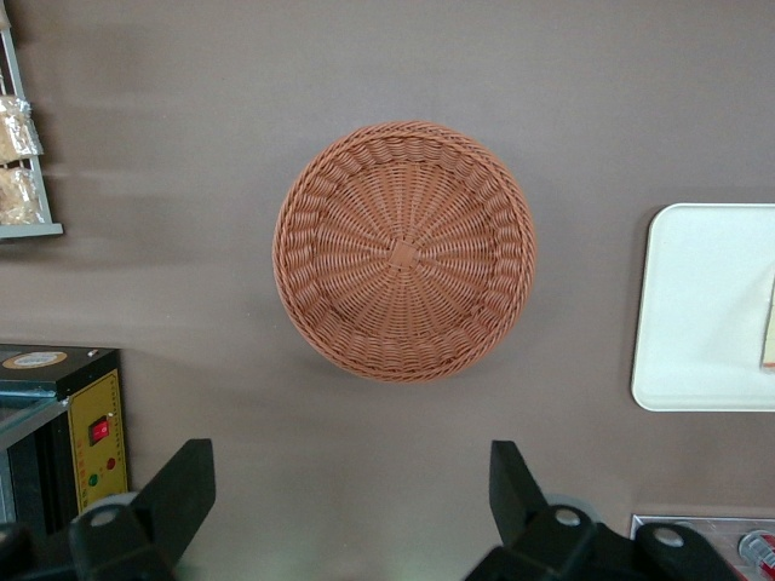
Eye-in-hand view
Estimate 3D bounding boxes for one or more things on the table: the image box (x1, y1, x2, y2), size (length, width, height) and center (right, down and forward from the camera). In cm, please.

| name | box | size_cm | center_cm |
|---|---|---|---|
| round wicker basket | [274, 121, 535, 382] | [28.3, 28.1, 5.9] | [1.8, -4.0, 55.1] |

